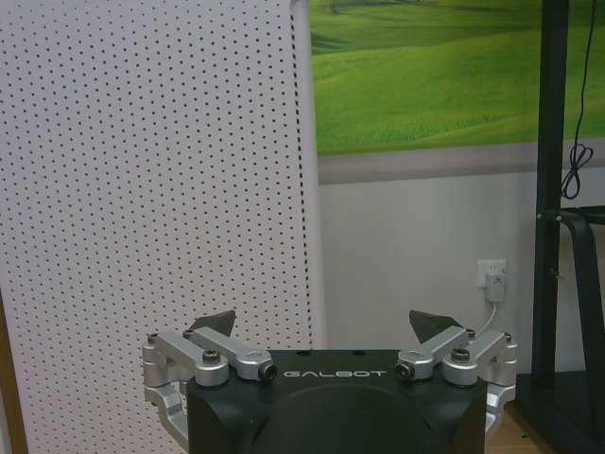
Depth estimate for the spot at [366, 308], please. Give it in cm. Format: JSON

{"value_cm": 115.5}

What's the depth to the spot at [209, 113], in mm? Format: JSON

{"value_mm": 569}

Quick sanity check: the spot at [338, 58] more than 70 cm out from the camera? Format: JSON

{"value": true}

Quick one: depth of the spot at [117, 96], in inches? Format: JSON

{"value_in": 22.4}

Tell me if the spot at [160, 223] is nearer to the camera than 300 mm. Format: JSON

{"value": false}

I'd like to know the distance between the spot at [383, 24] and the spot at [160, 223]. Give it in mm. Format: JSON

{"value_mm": 850}

